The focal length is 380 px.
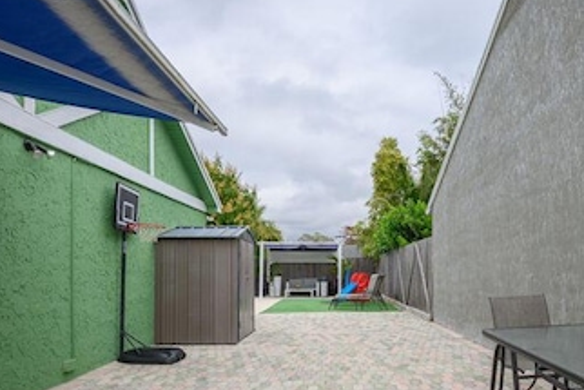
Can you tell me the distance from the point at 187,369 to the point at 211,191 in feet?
18.9

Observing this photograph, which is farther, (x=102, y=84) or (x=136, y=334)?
(x=136, y=334)

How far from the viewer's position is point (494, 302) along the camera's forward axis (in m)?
3.39

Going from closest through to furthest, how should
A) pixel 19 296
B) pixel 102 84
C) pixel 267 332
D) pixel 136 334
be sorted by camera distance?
pixel 102 84 < pixel 19 296 < pixel 136 334 < pixel 267 332

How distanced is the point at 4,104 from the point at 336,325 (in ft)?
22.7

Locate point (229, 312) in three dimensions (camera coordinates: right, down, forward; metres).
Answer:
(-1.07, 2.24, 6.79)

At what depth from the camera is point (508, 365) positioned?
375 cm

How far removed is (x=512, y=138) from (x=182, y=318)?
20.3ft

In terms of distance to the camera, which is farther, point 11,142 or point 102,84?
point 11,142

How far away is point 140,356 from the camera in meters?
5.51

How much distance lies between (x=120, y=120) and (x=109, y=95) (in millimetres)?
3002

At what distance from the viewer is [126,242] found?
6245mm

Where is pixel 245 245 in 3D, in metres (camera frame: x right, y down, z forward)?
(-0.82, 1.13, 7.56)

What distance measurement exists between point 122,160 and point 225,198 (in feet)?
49.8

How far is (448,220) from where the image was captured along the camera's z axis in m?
7.70

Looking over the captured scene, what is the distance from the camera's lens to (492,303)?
11.0ft

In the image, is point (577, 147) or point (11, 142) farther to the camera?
point (11, 142)

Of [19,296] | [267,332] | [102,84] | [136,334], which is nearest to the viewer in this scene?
[102,84]

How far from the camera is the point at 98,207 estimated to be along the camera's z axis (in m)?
5.79

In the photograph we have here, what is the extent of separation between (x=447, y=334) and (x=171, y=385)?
519cm

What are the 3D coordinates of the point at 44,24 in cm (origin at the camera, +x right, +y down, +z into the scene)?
(-149, -98, 285)

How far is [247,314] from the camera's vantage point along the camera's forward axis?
7.55 m

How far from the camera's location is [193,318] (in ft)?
22.6
